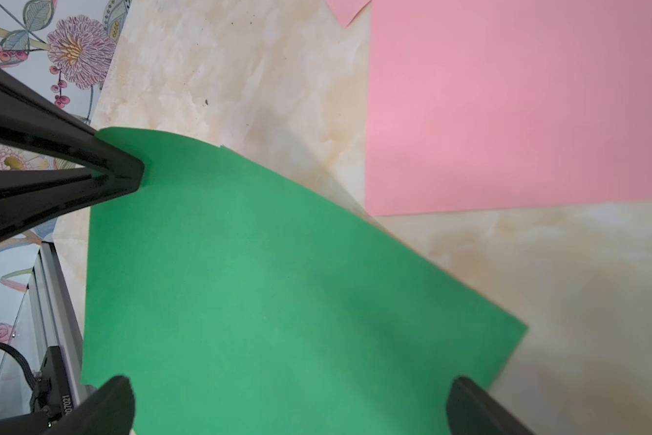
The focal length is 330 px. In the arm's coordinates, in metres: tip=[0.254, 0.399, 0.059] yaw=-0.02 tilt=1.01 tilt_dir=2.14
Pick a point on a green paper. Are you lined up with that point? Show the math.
Green paper: pixel (289, 338)
Going straight down, the gripper lands at: (365, 383)
Offset right in the image ≈ -0.037 m
Offset up in the image ≈ 0.015 m
Image right, in the arm's axes = (cos(yaw), sin(yaw)) = (cos(-0.02), sin(-0.02)) = (1.000, -0.020)
Image up, in the arm's axes = (-sin(yaw), cos(yaw)) = (0.020, 1.000)
Move = offset right * image right + offset up * image up = -0.037 * (1.000, -0.020) + 0.015 * (0.020, 1.000) = (-0.037, 0.016) m
New position = tip + move = (0.254, 0.399) + (-0.037, 0.016) = (0.217, 0.415) m
Distance to move = sqrt((-0.037)^2 + 0.016^2) = 0.040 m
Lined up (within 0.02 m)? 0.040 >= 0.02, so no
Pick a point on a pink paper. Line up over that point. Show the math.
Pink paper: pixel (569, 57)
Going straight down, the gripper lands at: (365, 383)
Offset right in the image ≈ 0.080 m
Offset up in the image ≈ 0.096 m
Image right, in the arm's axes = (cos(yaw), sin(yaw)) = (cos(-0.02), sin(-0.02)) = (1.000, -0.020)
Image up, in the arm's axes = (-sin(yaw), cos(yaw)) = (0.020, 1.000)
Move = offset right * image right + offset up * image up = 0.080 * (1.000, -0.020) + 0.096 * (0.020, 1.000) = (0.082, 0.094) m
New position = tip + move = (0.254, 0.399) + (0.082, 0.094) = (0.336, 0.493) m
Distance to move = sqrt(0.082^2 + 0.094^2) = 0.125 m
Already lined up (within 0.02 m)? 0.125 >= 0.02, so no
